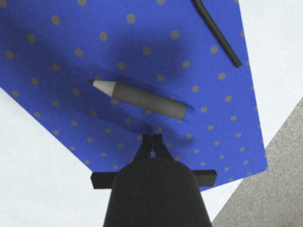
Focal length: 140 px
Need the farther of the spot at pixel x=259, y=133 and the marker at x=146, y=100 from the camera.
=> the spot at pixel x=259, y=133
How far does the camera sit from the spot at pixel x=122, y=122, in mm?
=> 159 millimetres
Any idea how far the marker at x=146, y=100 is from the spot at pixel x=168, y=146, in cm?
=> 7.8 centimetres
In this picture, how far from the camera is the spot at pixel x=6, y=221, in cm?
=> 25.0 centimetres
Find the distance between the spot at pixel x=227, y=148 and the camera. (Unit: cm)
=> 18.2 centimetres
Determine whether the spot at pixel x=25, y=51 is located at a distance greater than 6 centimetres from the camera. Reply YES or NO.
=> YES
